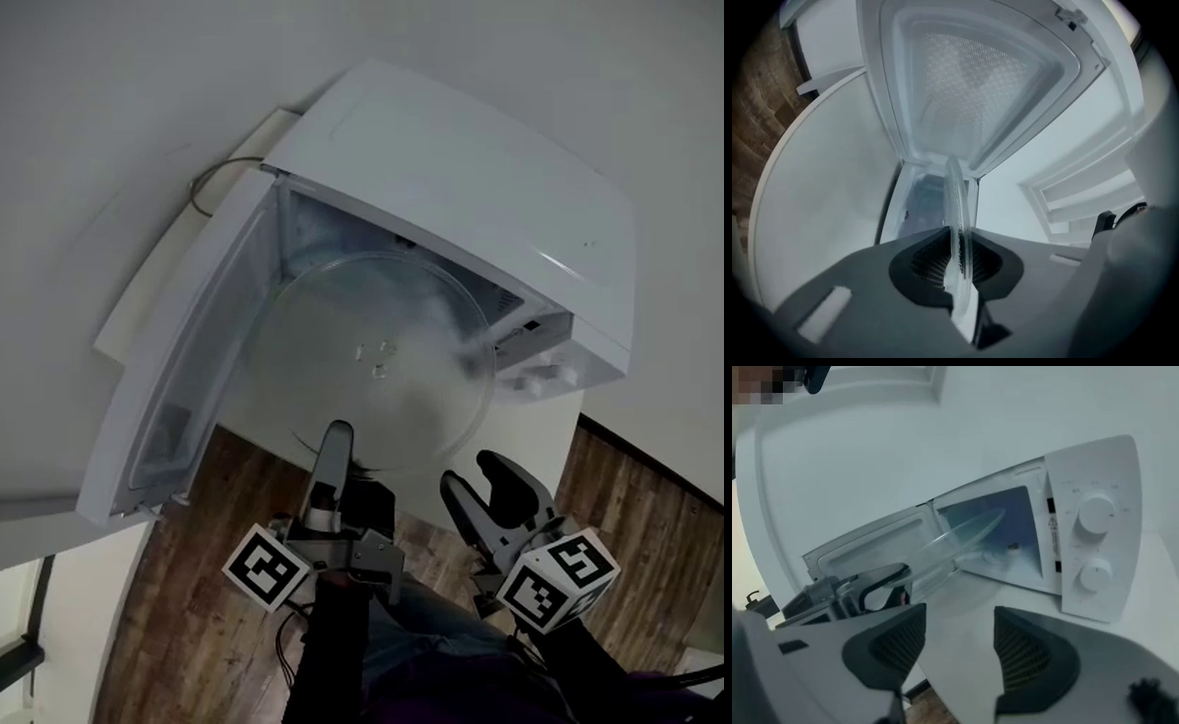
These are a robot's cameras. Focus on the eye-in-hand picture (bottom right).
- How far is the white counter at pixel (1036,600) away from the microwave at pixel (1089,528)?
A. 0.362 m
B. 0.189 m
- B
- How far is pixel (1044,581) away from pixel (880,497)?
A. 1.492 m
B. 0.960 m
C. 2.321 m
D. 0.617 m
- D
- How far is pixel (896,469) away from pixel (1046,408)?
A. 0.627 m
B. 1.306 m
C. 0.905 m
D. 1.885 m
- A
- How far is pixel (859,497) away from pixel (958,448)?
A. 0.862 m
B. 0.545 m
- B
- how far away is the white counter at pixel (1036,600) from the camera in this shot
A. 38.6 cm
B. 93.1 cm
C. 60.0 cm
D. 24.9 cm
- D
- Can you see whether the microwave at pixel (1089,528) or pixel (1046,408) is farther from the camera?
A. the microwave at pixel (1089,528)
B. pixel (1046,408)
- B
